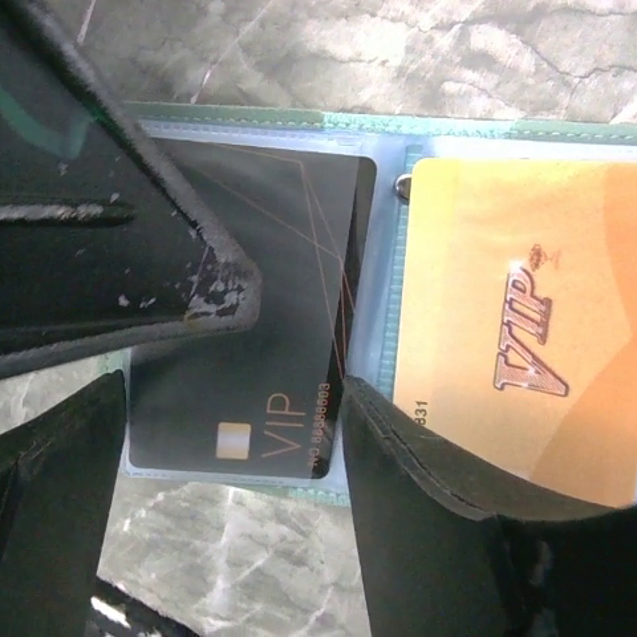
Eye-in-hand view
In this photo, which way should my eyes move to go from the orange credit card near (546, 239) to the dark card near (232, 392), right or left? Left.
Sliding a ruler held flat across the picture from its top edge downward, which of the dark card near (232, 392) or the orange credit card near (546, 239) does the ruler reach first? The orange credit card.
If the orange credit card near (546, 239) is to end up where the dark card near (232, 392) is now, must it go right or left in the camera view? Left.
